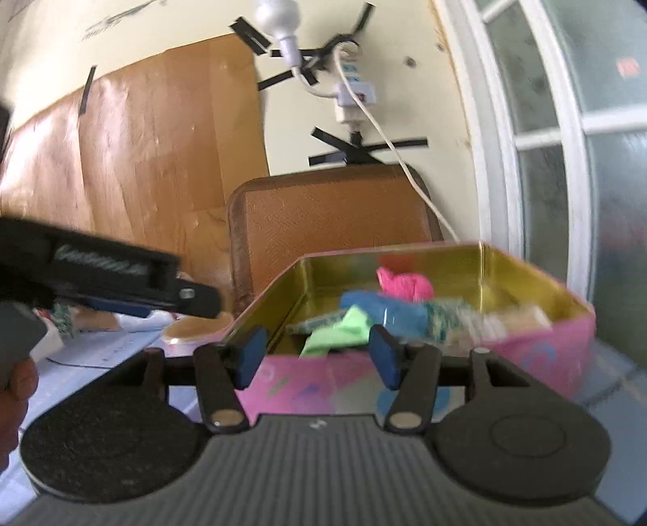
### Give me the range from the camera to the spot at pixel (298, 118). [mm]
approximately 502 millimetres

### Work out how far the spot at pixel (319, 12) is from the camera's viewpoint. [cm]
approximately 46 centimetres

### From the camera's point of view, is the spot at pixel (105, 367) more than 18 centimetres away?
yes

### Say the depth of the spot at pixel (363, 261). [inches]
approximately 18 inches

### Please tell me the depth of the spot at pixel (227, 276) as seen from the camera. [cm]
approximately 54 centimetres

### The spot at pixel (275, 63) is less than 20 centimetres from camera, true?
no

